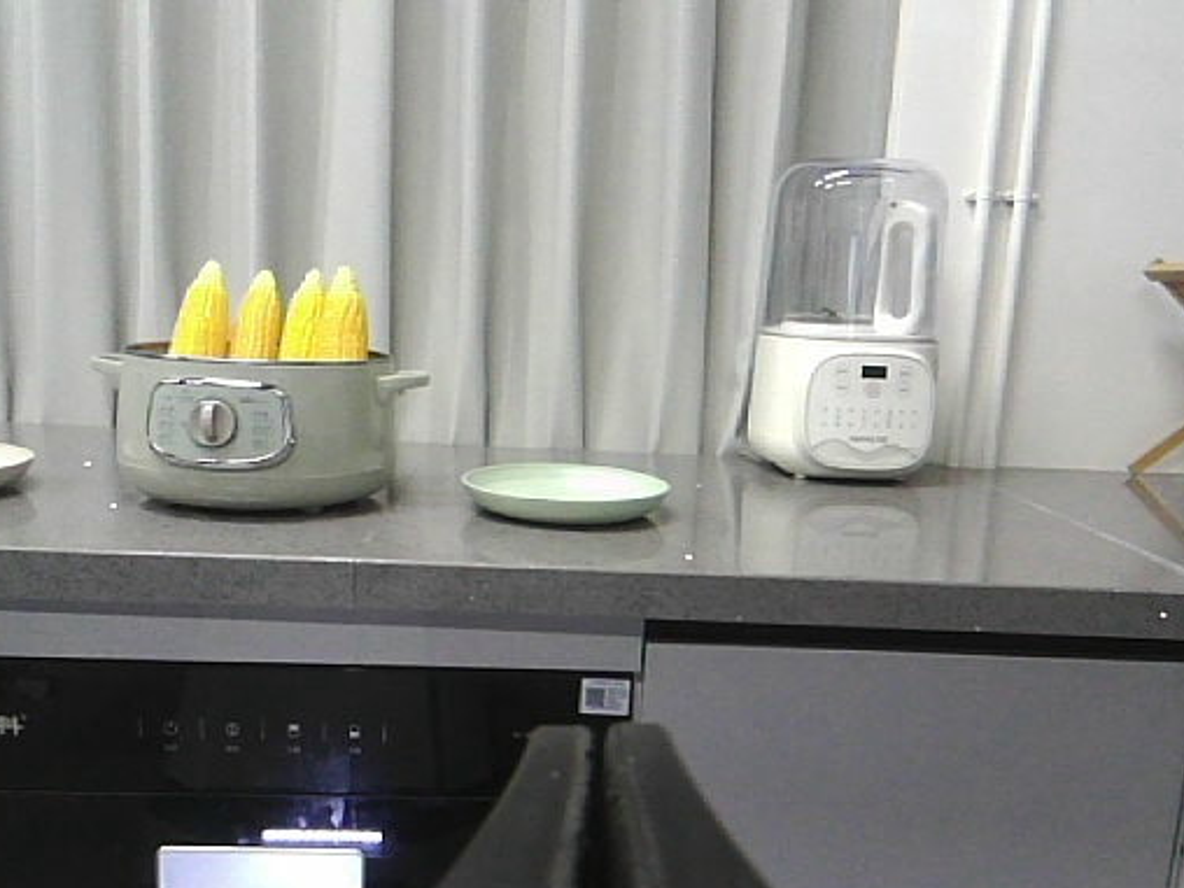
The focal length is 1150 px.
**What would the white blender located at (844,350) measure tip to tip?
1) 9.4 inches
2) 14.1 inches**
2)

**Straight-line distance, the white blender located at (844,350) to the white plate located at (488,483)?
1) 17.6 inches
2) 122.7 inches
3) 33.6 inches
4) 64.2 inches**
1)

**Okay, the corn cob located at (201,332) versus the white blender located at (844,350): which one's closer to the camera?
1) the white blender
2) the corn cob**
2)

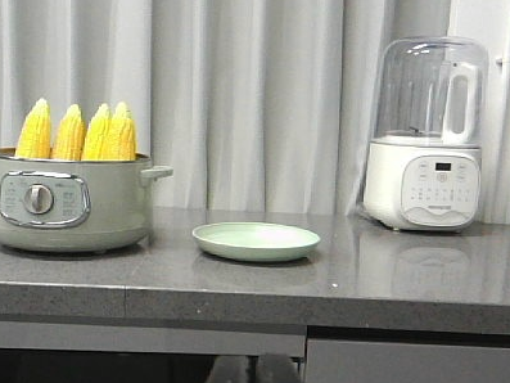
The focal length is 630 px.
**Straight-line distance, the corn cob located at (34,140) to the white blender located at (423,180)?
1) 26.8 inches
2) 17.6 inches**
1)

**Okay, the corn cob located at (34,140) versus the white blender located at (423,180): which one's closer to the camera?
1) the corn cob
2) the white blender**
1)

